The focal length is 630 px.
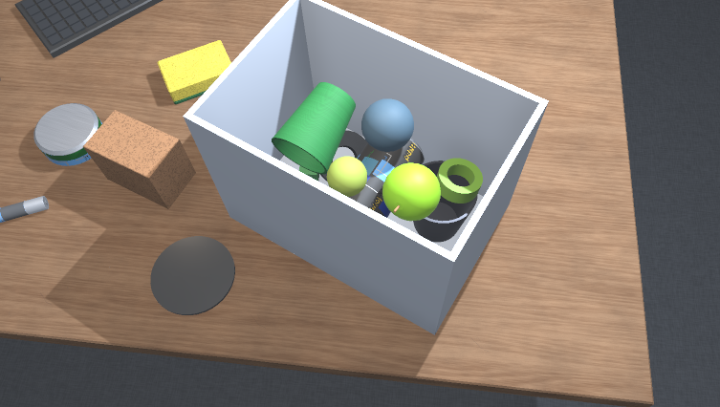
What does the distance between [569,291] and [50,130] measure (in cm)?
70.1

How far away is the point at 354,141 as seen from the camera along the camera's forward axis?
80.0 cm

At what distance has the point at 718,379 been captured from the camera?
5.203 feet

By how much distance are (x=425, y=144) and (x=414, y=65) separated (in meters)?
0.140

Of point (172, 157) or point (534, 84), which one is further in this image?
point (534, 84)

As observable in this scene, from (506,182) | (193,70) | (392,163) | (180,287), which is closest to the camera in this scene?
(506,182)

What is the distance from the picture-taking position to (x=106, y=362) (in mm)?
1655

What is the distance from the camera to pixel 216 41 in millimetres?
914

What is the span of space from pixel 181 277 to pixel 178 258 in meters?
0.026

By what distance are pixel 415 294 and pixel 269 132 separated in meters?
0.280

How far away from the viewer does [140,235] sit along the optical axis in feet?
2.637

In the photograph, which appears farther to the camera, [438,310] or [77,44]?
[77,44]

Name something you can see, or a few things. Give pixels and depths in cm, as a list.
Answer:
- battery (19,209): 80.7 cm
- ball (347,176): 63.9 cm
- box (141,159): 76.1 cm

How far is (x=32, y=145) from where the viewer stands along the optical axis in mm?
874

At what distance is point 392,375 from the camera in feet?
2.340

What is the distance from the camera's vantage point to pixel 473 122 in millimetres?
698

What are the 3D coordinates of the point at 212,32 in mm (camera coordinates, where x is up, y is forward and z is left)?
(262, 963, 226)

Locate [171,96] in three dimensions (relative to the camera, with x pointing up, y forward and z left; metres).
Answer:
(0.150, 0.884, 0.265)
